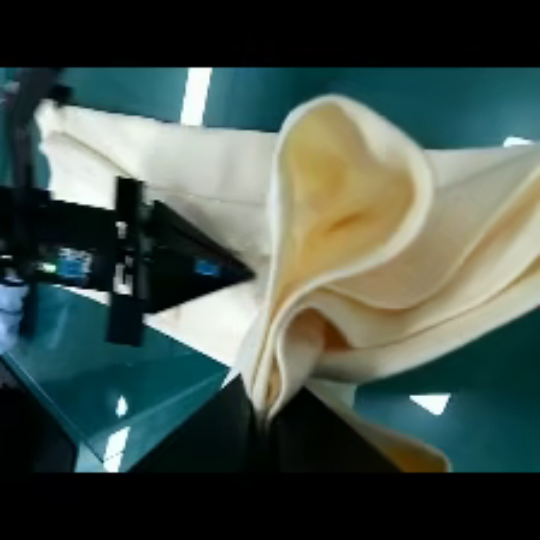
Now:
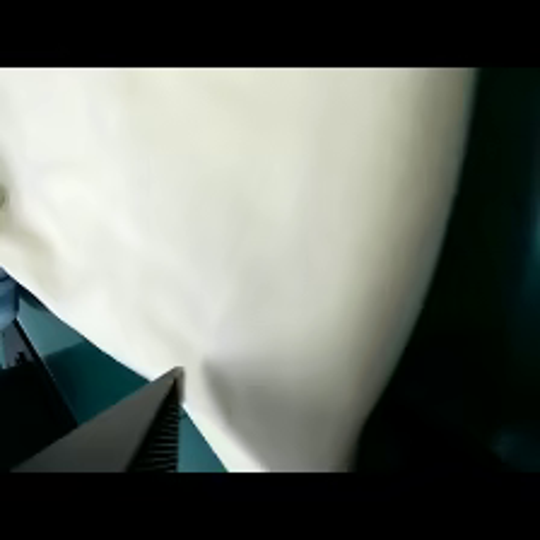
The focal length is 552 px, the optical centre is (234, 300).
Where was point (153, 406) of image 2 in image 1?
on the gripper
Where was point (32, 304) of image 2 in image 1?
[22, 335]
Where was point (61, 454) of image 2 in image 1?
on the gripper
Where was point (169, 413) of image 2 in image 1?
on the gripper
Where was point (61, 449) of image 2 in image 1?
on the gripper
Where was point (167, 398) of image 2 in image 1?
on the gripper
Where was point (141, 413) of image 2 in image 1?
on the gripper
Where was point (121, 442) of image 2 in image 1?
on the gripper
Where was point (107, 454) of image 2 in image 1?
on the gripper
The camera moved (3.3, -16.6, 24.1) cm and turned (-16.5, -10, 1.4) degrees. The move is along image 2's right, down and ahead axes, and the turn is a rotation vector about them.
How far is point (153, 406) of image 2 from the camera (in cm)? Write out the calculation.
Same point in image 1: it moves with the camera, so can't triangulate
Depth ≈ 13.8 cm
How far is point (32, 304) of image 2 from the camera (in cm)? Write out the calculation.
Same point in image 1: (22, 335)
Lens distortion: small
With the camera's turn undone = (22, 335) rotated by (16.5, 10, -1.4) degrees = (123, 180)
Disparity in y = 180 - 304 = -124 px
Pixels from centre = 180 - 300 = -120 px
Depth = (focal length × move down - pixels from centre × move ahead) / disparity = (552 × (-16.6) - (-120) × 24.1) / (-124) = (-9163.2 - (-2892)) / (-124) = -6271.2 / (-124) = 50.6 cm
